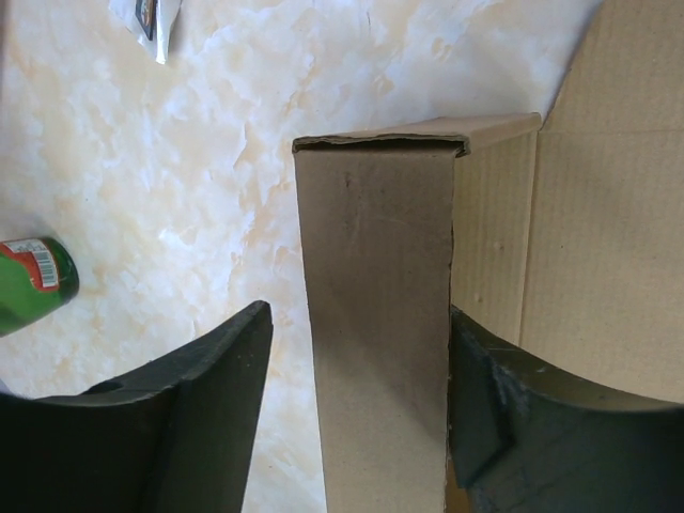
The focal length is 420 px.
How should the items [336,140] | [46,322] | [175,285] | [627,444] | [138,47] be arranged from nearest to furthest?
1. [627,444]
2. [336,140]
3. [138,47]
4. [175,285]
5. [46,322]

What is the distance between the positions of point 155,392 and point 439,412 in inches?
3.14

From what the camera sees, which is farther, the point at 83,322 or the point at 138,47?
the point at 83,322

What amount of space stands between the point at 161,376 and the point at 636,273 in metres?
0.181

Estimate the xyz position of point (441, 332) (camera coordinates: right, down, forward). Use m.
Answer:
(0.025, 0.020, 0.110)

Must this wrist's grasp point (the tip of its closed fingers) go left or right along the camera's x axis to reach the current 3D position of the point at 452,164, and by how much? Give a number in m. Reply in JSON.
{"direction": "right", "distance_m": 0.023}

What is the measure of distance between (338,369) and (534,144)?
121 mm

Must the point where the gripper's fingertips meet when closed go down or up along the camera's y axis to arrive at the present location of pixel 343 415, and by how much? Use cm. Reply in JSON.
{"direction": "down", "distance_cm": 3.5}

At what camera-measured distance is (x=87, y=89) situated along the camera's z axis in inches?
10.65

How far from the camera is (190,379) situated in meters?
0.079

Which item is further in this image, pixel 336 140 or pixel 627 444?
pixel 336 140

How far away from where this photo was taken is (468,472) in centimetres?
10.4

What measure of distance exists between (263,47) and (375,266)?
0.152m

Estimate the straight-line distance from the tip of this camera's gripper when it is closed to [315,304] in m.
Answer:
0.019

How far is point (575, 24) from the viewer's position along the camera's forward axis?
0.154 metres

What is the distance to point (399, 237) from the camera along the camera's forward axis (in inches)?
4.26

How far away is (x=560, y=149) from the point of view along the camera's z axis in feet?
0.552

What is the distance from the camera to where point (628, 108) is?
15.5cm

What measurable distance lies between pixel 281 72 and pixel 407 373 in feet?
0.535

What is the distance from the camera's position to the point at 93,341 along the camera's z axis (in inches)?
14.45

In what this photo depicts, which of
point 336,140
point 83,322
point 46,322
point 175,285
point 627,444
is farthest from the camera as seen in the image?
point 46,322

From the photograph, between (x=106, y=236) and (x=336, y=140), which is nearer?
(x=336, y=140)

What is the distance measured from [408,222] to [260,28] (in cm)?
15.8

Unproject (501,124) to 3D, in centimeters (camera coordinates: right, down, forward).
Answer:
(4.5, -3.9, 12.1)

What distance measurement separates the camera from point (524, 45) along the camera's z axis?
0.163 m

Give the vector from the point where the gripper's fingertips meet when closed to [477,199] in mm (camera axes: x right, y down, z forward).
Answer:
(58, -45, 40)

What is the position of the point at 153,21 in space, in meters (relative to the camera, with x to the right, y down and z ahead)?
(-0.100, -0.121, 0.212)
